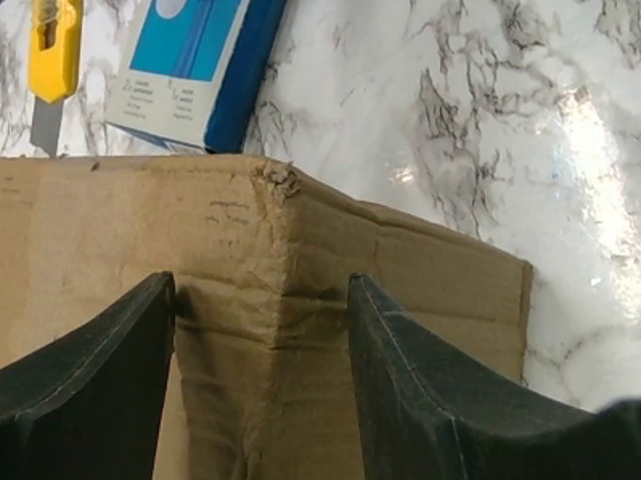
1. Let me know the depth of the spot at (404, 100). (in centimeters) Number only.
33.4
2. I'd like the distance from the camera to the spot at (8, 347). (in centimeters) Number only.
19.0
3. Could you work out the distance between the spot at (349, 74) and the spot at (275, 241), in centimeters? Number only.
24.2
